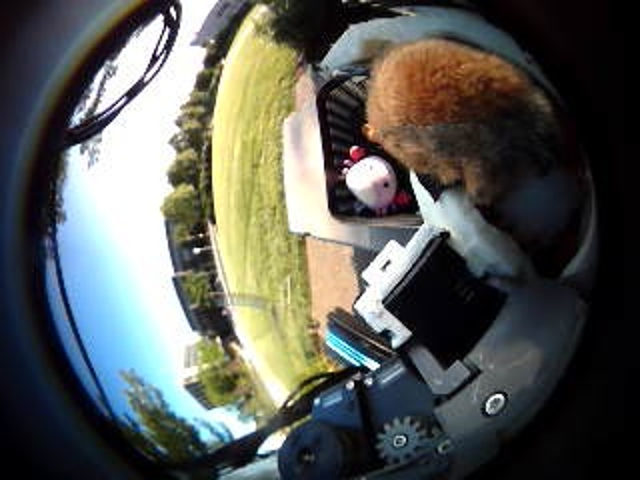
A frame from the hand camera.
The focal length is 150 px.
Please give distance of the surface at 303,335 from the surface at 261,165.
2.8 metres

So which is further, the surface at 301,159 or the surface at 261,165?
I think the surface at 261,165.

Of the surface at 305,259 and the surface at 255,249, which has the smaller depth?
It looks like the surface at 305,259 is nearer.

